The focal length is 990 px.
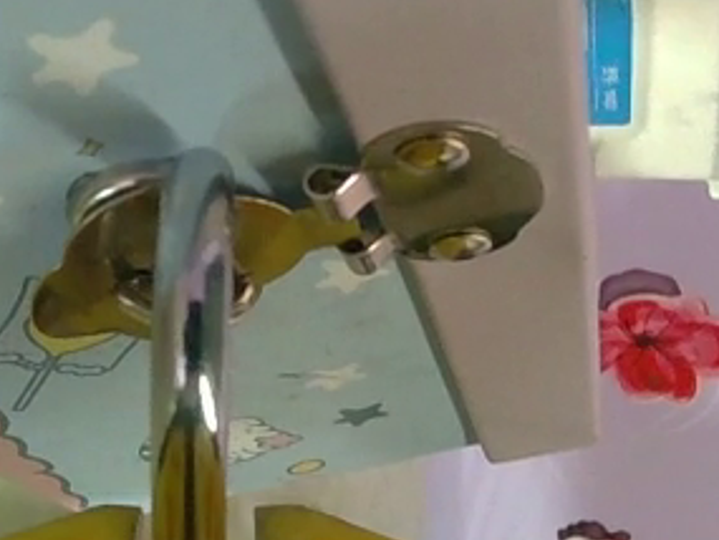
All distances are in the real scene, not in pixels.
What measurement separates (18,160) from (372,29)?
26mm

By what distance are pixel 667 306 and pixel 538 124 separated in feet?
2.17

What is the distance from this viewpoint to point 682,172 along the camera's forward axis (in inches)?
16.09

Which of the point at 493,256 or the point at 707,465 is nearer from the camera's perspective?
the point at 493,256

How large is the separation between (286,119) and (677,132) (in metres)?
0.34

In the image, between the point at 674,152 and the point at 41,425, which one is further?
the point at 674,152

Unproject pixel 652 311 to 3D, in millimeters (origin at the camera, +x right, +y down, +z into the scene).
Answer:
(190, 26, 704)

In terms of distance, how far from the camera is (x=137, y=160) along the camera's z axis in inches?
2.69

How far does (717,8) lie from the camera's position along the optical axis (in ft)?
1.01

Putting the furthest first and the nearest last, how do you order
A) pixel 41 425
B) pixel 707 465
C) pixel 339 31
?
pixel 707 465, pixel 41 425, pixel 339 31

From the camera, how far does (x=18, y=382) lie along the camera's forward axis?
96 mm

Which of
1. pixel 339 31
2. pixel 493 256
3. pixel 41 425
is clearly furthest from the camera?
pixel 41 425

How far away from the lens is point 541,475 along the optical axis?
2.259 ft

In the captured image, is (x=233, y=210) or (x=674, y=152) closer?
(x=233, y=210)

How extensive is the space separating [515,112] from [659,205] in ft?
2.24

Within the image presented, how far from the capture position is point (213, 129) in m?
0.07

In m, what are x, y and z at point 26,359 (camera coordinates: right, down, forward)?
(-0.032, 0.009, 0.091)

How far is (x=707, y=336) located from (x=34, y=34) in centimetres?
68.2

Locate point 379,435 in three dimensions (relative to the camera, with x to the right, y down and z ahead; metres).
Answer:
(0.002, 0.020, 0.126)

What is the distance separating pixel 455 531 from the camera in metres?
0.69

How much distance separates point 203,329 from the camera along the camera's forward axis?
6.5 centimetres

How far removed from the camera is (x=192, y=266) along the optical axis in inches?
2.56
